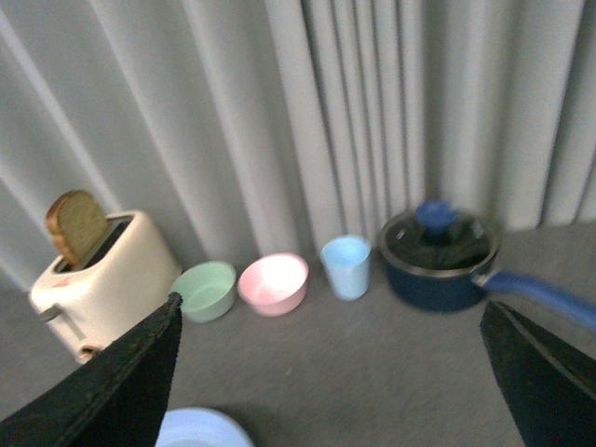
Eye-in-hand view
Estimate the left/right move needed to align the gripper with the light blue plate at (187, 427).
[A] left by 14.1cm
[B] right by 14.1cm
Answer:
A
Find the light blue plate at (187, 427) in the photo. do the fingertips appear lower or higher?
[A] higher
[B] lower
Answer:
A
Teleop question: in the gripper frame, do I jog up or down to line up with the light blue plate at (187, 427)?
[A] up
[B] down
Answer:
B
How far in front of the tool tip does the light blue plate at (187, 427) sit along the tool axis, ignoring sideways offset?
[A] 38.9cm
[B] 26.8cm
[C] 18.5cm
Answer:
C
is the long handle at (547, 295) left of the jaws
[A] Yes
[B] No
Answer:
B
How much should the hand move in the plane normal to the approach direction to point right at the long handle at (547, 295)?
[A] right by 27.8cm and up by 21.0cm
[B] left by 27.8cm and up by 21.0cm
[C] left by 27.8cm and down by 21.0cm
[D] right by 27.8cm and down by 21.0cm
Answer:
D
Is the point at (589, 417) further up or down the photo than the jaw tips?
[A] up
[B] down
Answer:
B
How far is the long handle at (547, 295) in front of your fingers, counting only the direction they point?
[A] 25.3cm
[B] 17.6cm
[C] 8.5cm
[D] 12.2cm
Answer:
A
